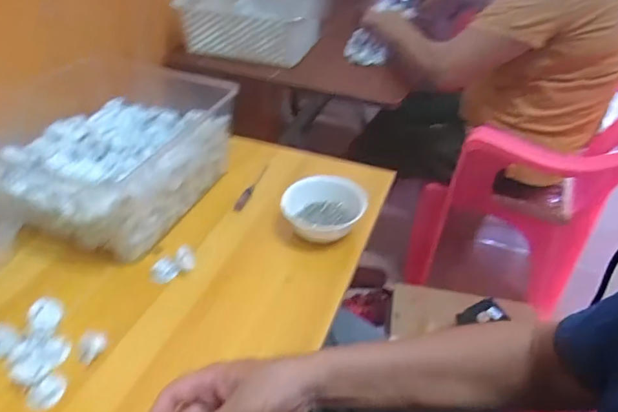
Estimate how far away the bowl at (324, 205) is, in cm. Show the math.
Edges: (279, 204), (368, 204)
Physical span across the view ≈ 12.8 cm
Span in pixels = 368 - 279 = 89 px
Focal length ≈ 470 px
Distance from the camera = focal length · physical span / span in pixels = 470 · 12.8 / 89 = 67.6 cm
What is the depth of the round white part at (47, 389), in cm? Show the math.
Edges: (28, 406), (66, 379)
Physical span across the view ≈ 4.7 cm
Span in pixels = √((66 - 28)² + (406 - 379)²) = 47 px
Distance from the camera = focal length · physical span / span in pixels = 470 · 4.7 / 47 = 47.0 cm
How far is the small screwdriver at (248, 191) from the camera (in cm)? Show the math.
Edges: (266, 165), (235, 211)
Physical span across the view ≈ 8.8 cm
Span in pixels = √((266 - 235)² + (211 - 165)²) = 55 px
Distance from the camera = focal length · physical span / span in pixels = 470 · 8.8 / 55 = 75.2 cm
